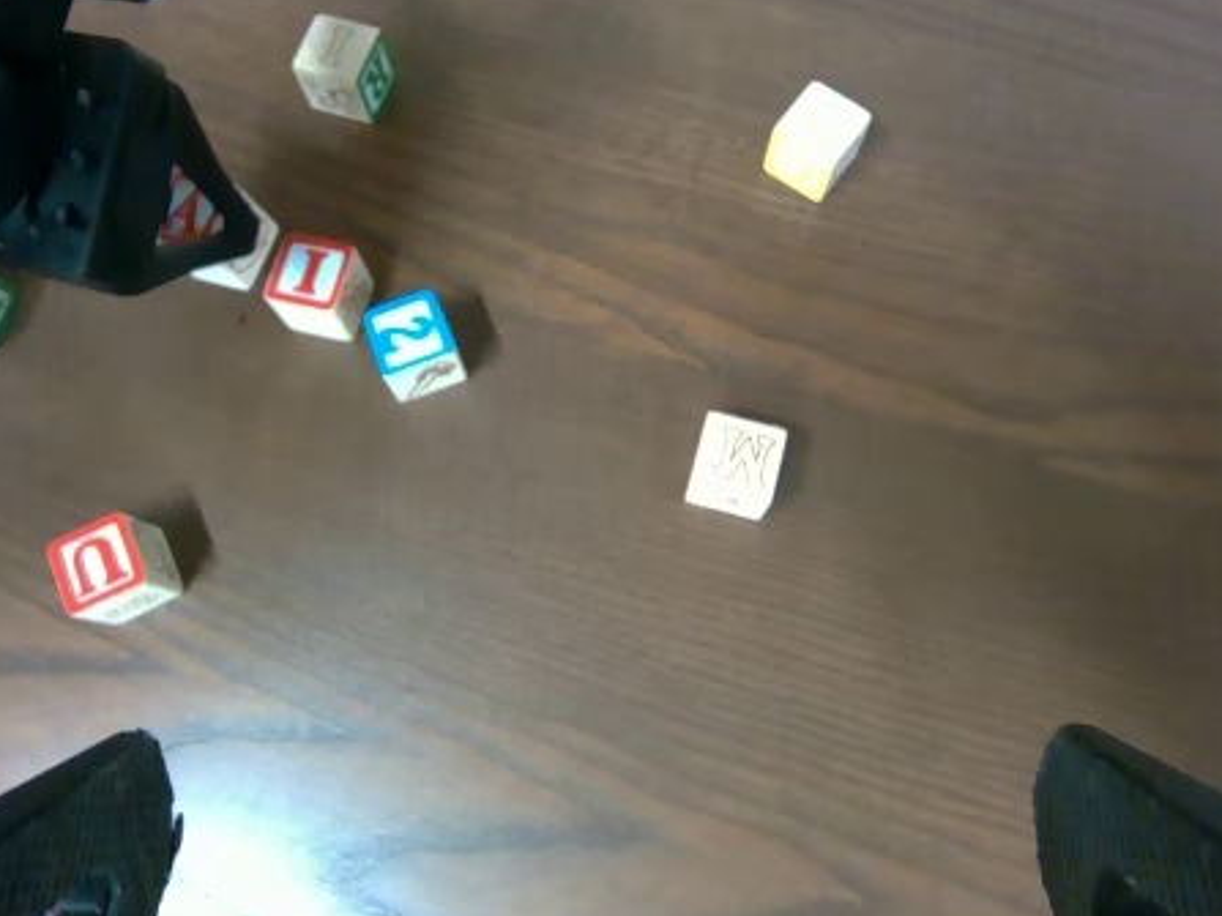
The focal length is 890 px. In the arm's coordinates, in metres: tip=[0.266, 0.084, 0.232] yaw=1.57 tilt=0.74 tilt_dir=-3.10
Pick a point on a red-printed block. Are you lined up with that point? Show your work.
Red-printed block: pixel (116, 572)
Going straight down, the gripper lands at: (613, 767)
Offset right in the picture ~ -0.179 m
Offset up in the picture ~ 0.064 m
Picture right, in the arm's axes = (cos(yaw), sin(yaw)) = (cos(1.57), sin(1.57)) = (0.001, 1.000)
Picture up, in the arm's axes = (-sin(yaw), cos(yaw)) = (-1.000, 0.001)
Move = offset right * picture right + offset up * picture up = -0.179 * (0.001, 1.000) + 0.064 * (-1.000, 0.001) = (-0.064, -0.179) m
Target = tip + move = (0.266, 0.084) + (-0.064, -0.179) = (0.202, -0.095) m
Distance to move = sqrt((-0.064)**2 + (-0.179)**2) = 0.190 m
Lined up (within 0.02 m)? 0.190 >= 0.02, so no
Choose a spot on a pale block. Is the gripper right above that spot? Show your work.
Pale block: pixel (736, 474)
Going straight down, the gripper lands at: (613, 767)
Offset right in the picture ~ 0.045 m
Offset up in the picture ~ 0.102 m
Picture right, in the arm's axes = (cos(yaw), sin(yaw)) = (cos(1.57), sin(1.57)) = (0.001, 1.000)
Picture up, in the arm's axes = (-sin(yaw), cos(yaw)) = (-1.000, 0.001)
Move = offset right * picture right + offset up * picture up = 0.045 * (0.001, 1.000) + 0.102 * (-1.000, 0.001) = (-0.102, 0.045) m
Target = tip + move = (0.266, 0.084) + (-0.102, 0.045) = (0.164, 0.129) m
Distance to move = sqrt((-0.102)**2 + 0.045**2) = 0.111 m
Lined up (within 0.02 m)? 0.111 >= 0.02, so no
